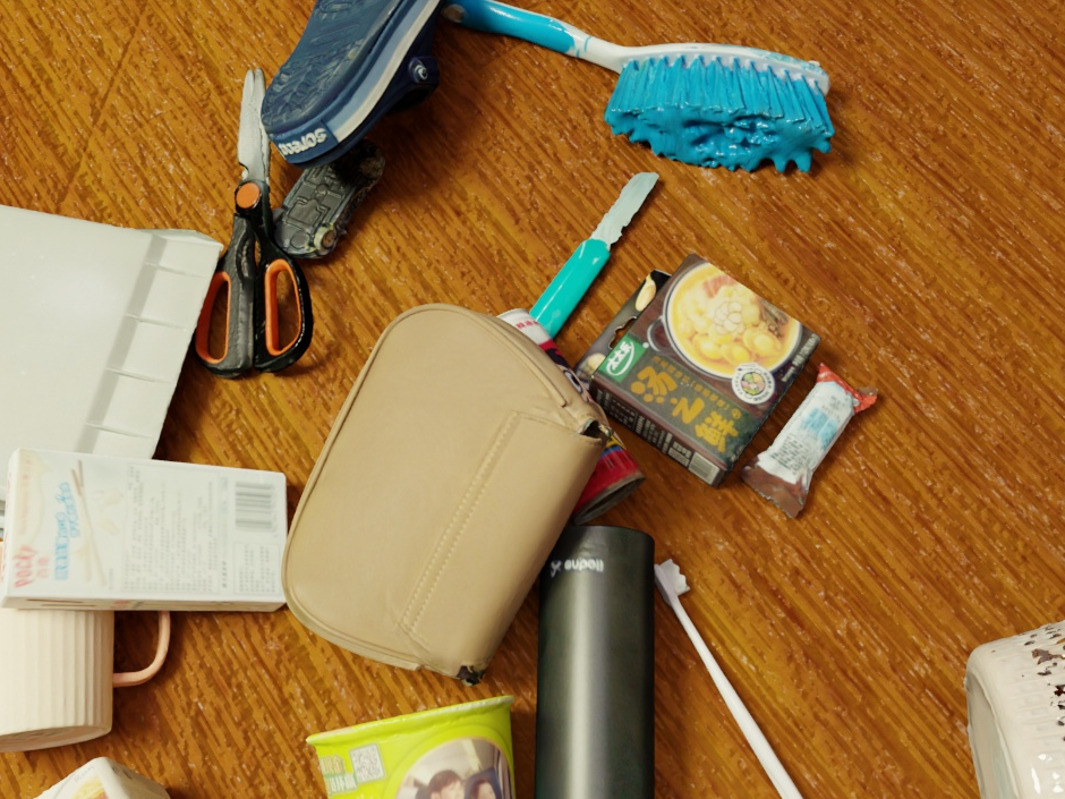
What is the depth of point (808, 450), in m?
0.645
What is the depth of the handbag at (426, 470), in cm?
59.6
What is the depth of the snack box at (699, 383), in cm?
67.3
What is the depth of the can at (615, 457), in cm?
64.9
